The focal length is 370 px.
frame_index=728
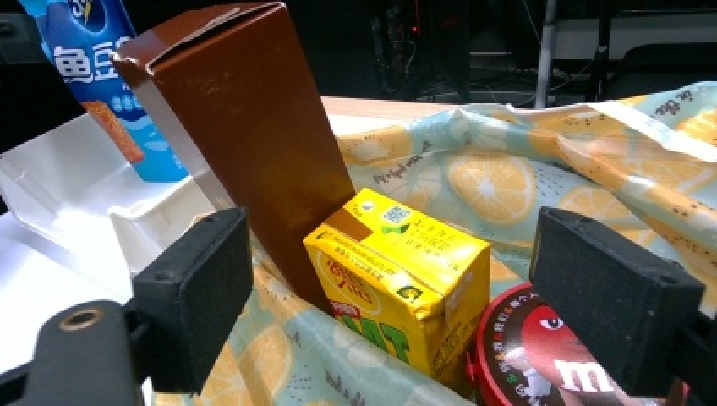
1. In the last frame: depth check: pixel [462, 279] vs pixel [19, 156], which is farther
pixel [19, 156]
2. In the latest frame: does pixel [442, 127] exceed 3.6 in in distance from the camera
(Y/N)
Y
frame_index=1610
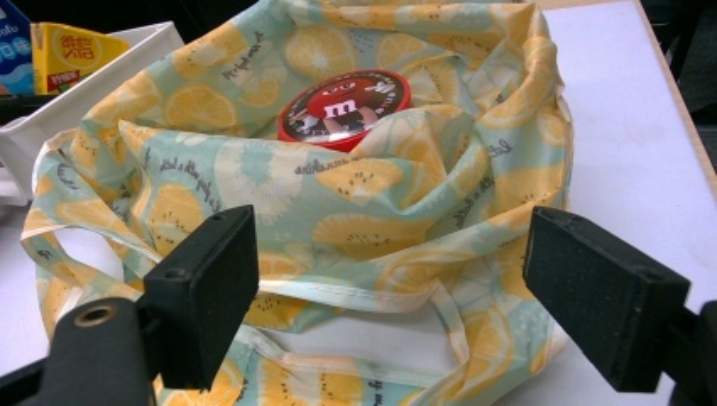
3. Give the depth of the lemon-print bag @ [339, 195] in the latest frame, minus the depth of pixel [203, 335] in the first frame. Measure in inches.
2.3
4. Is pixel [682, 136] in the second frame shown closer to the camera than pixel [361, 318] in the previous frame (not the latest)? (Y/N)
N
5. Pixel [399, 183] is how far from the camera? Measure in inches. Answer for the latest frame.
5.1
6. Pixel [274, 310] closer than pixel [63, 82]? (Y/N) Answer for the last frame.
Y
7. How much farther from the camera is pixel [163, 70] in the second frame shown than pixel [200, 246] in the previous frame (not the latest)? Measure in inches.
6.1
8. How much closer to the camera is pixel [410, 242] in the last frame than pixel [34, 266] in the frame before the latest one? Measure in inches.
8.7
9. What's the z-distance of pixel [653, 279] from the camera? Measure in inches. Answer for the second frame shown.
2.5
